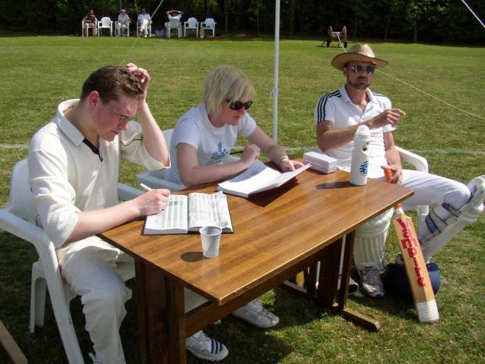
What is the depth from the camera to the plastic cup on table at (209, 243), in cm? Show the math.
Opposite edges: (211, 225), (210, 258)
Physical size parallel to the image plane: about 11.5 cm
Size in the image = sqrt((211 - 210)^2 + (258 - 225)^2) = 33 px
Focal length: about 470 px
Depth = focal length * physical size / size in the image = 470 * 11.5 / 33 = 163.8 cm
